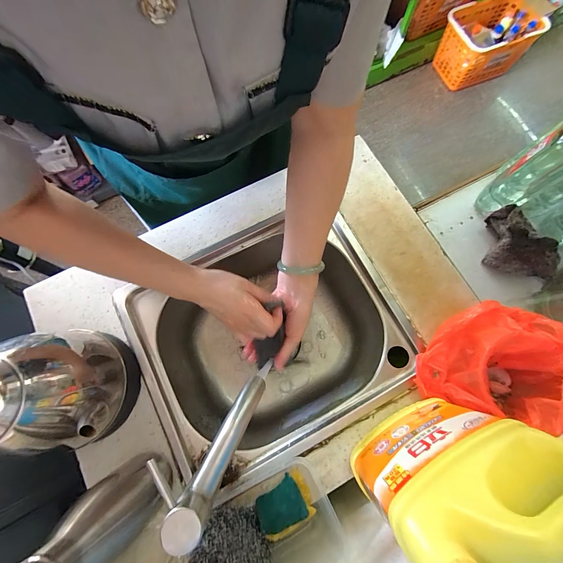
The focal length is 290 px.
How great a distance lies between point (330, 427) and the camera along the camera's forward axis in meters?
0.388

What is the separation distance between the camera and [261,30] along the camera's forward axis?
0.645 feet

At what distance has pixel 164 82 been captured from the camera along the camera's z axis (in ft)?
0.646

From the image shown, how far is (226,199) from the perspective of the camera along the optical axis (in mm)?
487

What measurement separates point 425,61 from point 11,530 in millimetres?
2695

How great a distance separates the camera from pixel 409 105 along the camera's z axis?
181.8cm

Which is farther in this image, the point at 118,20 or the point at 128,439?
the point at 128,439

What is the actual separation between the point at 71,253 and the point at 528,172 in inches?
27.51

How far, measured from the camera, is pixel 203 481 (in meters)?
0.261

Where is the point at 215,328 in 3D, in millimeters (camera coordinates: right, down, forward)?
(-133, 96, 591)

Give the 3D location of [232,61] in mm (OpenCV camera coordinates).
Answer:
(-34, -154, 205)

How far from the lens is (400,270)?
0.456 meters

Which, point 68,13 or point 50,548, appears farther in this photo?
point 50,548

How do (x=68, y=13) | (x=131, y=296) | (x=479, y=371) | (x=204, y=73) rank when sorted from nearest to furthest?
1. (x=68, y=13)
2. (x=204, y=73)
3. (x=479, y=371)
4. (x=131, y=296)

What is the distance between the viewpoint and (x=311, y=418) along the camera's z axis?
0.420 meters

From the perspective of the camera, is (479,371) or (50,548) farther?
(479,371)

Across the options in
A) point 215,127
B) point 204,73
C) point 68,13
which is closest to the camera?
point 68,13

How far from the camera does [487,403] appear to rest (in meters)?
0.339

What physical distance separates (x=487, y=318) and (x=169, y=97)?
0.456 meters

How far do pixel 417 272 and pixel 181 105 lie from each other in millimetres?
399

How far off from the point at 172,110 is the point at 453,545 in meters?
0.368

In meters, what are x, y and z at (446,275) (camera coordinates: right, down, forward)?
(0.259, -0.010, 0.460)

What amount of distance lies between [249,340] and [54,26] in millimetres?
353
